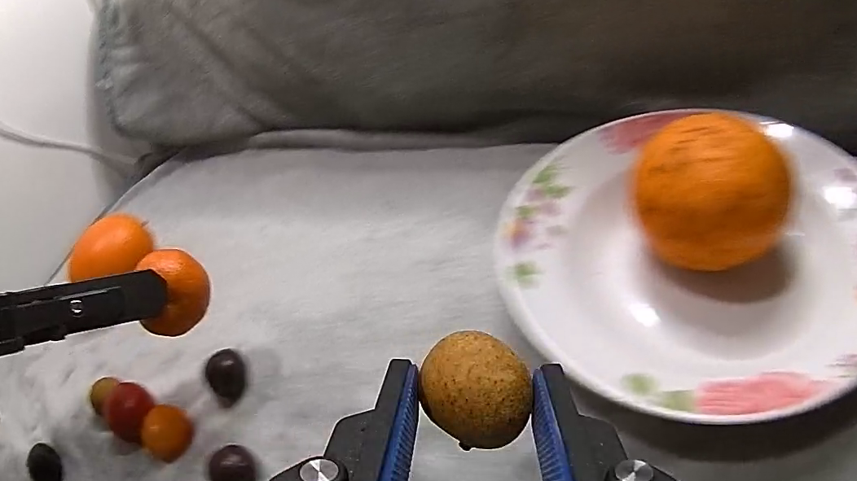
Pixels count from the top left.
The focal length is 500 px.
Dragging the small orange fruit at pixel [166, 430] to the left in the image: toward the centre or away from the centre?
Away from the centre.
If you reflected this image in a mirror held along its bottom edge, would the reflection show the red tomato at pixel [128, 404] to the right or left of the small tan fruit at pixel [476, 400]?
Left.
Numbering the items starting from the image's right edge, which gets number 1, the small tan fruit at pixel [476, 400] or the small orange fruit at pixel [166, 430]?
The small tan fruit.
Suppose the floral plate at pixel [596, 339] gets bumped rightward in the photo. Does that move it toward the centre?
No.
